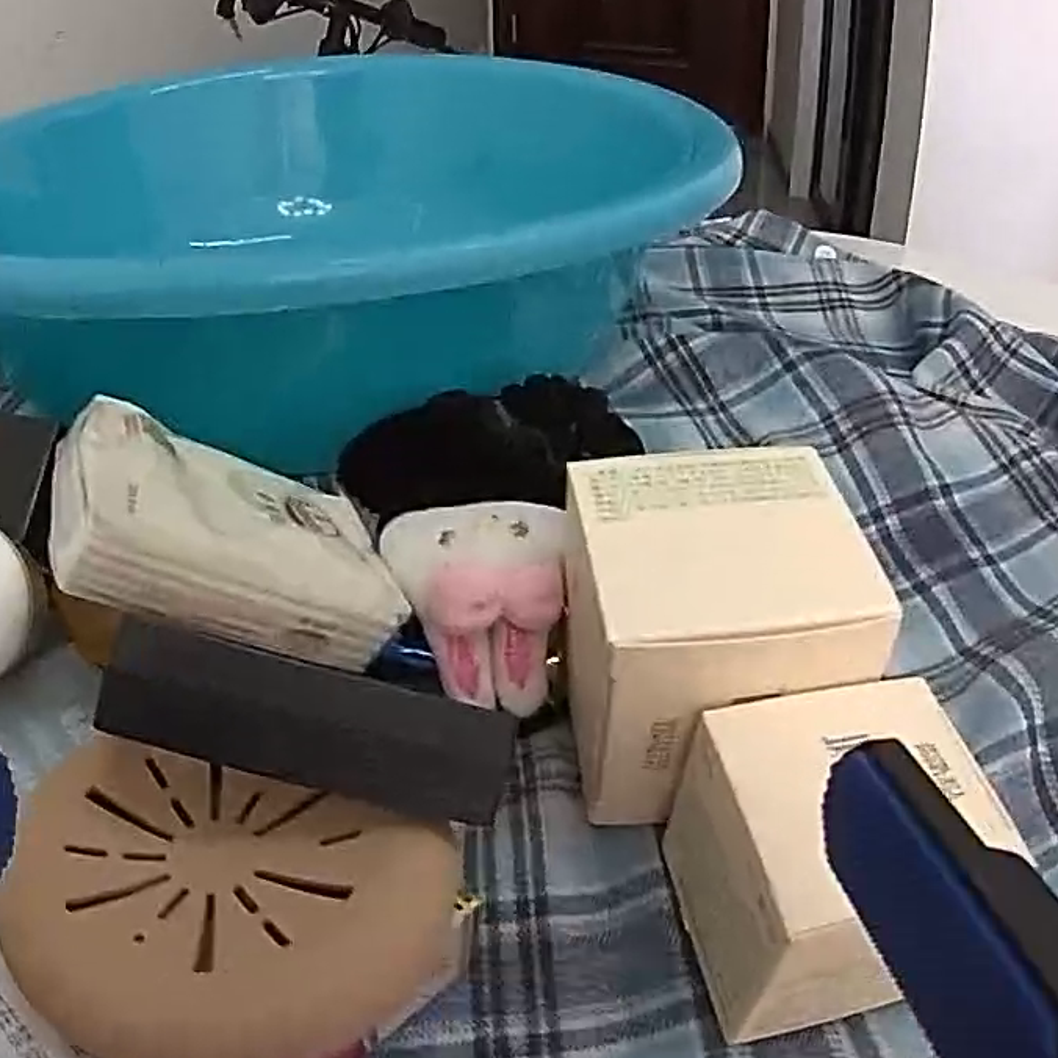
With y growing downward, would a filter keeping objects whose y is greater than the y of the black block at [309, 719] keep the tan slotted disc? yes
If the robot shifts sideways to the camera's left, does it go away from or toward the tan slotted disc? toward
Someone faces the lens and wants the black block at [309, 719]. Starting from the plush toy, which way should they reach, their right or left? right
If this image had been mistakenly mirrored left-to-right, on which side of the plush toy would the tan slotted disc appear, left or right? right
Say the black block at [309, 719] is blown rightward. Does it drift toward the edge or the middle of the image? the middle
Suppose two copies of the smaller cream box at [794, 867] slid sideways at the same speed in opposite directions. Which way, left or right, is the one that exits the photo first going? right
